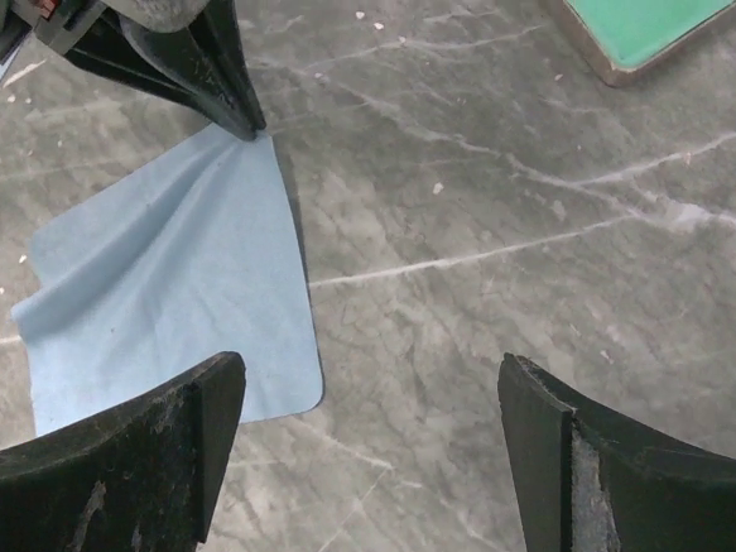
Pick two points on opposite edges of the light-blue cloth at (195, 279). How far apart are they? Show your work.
True size ≈ 14.0 cm
Edge pixels: (12, 312), (302, 261)
Size in the image = √((302 − 12)² + (312 − 261)²) = 294 px
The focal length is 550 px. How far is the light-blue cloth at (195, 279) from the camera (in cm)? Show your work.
Depth = focal length × true size / size in the image = 550 × 14.0 / 294 = 26.2 cm
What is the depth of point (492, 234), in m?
0.24
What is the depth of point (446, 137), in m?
0.25
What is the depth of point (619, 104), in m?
0.25
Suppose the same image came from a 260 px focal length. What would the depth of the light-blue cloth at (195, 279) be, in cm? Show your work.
Depth = focal length × true size / size in the image = 260 × 14.0 / 294 = 12.4 cm
